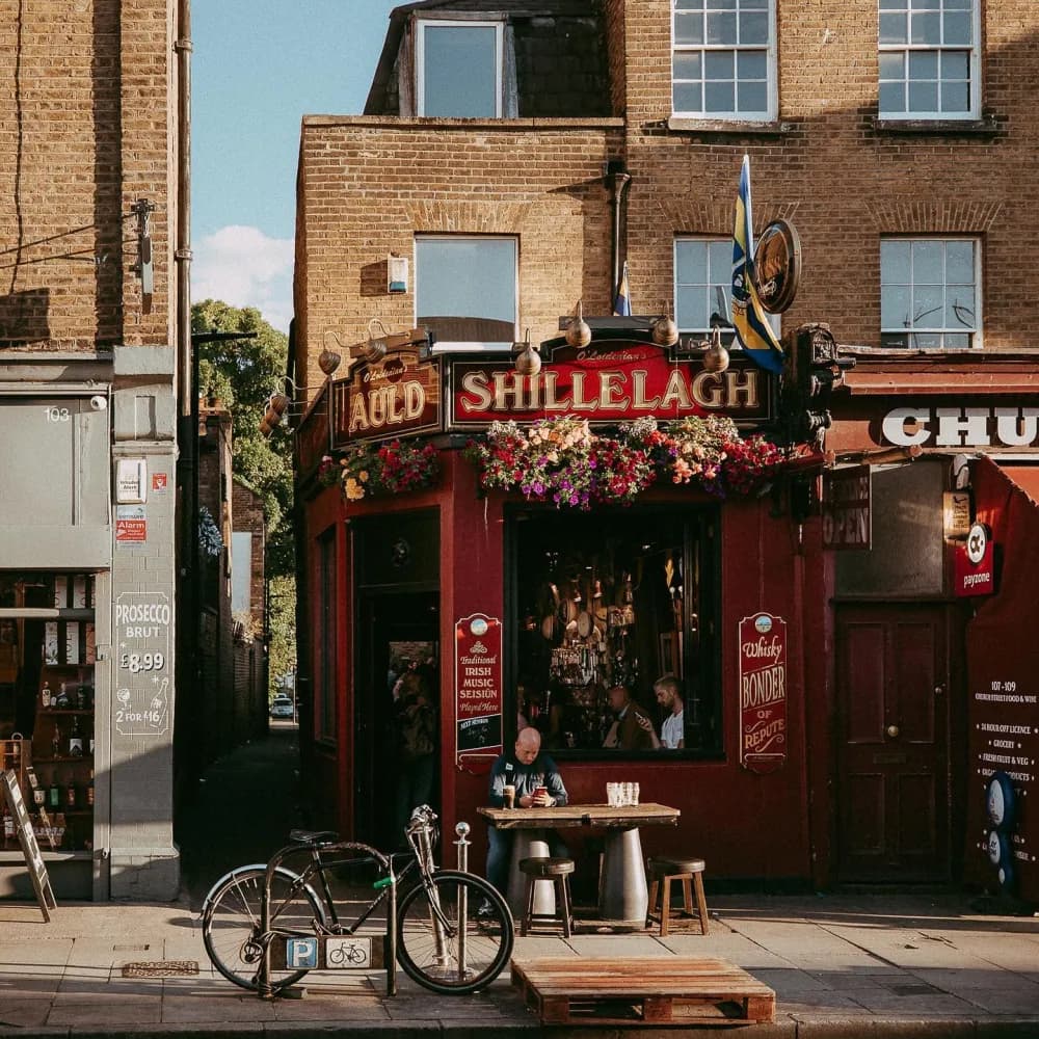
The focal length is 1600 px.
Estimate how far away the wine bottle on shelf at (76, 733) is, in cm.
1413.3
